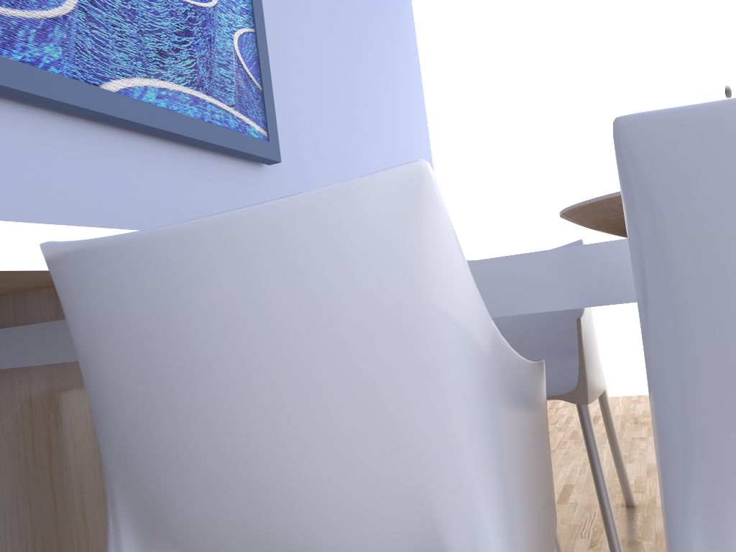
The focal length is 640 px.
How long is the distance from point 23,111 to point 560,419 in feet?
8.73

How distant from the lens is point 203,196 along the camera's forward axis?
187 centimetres

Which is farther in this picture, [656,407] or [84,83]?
[84,83]

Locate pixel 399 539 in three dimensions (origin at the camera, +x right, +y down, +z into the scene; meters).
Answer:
(0.03, 0.22, 0.54)

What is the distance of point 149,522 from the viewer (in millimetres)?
644

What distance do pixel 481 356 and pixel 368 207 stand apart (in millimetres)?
167

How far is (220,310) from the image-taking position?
1.72 ft

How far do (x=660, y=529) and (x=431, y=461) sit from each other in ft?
4.75

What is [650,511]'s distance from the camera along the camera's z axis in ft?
5.92

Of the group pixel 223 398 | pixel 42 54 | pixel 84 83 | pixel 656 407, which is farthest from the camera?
pixel 84 83

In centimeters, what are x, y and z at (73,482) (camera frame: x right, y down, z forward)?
(-50, 35, 108)

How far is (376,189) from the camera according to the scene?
495 millimetres

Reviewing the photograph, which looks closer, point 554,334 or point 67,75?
point 67,75

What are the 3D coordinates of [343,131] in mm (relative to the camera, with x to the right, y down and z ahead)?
(-110, -637, 2816)

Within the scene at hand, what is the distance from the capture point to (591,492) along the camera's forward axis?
2021 mm

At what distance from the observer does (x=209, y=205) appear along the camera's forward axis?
6.21 ft

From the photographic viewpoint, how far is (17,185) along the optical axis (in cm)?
132

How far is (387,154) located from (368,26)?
661mm

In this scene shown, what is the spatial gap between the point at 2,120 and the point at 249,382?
1099 millimetres

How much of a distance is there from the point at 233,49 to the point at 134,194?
2.13 ft

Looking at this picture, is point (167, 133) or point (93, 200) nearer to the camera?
point (93, 200)

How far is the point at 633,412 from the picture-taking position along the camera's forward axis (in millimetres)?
3088

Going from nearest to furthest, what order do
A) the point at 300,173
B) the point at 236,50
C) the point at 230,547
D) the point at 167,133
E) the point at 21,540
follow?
the point at 230,547 < the point at 21,540 < the point at 167,133 < the point at 236,50 < the point at 300,173
